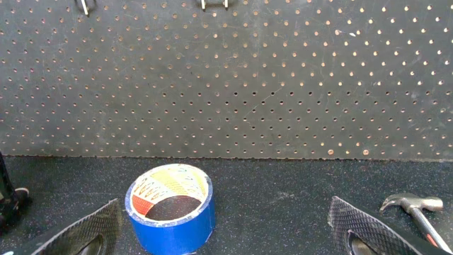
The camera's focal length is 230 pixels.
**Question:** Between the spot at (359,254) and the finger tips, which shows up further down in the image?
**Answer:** the spot at (359,254)

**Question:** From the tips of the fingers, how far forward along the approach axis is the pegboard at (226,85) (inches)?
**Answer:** 9.6 in

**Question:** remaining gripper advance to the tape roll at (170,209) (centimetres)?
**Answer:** 13.1 cm

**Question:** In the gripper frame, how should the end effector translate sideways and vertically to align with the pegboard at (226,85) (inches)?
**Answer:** left 0.1 in and down 1.0 in

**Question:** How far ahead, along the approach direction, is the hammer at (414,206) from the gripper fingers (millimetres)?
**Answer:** 118 mm

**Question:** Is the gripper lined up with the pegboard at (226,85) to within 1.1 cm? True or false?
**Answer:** false

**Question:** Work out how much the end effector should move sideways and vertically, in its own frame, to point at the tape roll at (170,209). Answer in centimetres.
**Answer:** left 7.1 cm and down 14.9 cm

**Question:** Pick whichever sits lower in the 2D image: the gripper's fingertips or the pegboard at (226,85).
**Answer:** the gripper's fingertips

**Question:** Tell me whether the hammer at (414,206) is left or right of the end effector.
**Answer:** right

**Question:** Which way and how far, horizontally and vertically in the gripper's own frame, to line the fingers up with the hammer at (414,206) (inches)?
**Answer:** right 8.3 in and down 4.9 in

